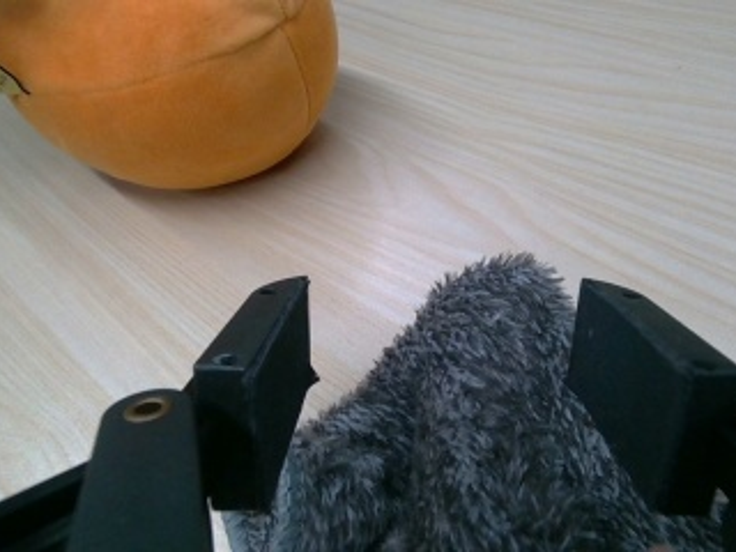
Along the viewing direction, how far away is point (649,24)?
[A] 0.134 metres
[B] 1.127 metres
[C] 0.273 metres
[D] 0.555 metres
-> [C] 0.273 metres
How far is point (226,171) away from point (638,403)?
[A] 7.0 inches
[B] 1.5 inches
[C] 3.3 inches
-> [A] 7.0 inches
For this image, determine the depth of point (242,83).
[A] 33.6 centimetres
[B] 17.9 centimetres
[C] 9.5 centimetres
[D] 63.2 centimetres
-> [B] 17.9 centimetres
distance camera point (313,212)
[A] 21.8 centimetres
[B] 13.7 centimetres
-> [A] 21.8 centimetres
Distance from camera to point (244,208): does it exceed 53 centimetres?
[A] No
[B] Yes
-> [A] No
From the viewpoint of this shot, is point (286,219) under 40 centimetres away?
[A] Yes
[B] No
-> [A] Yes
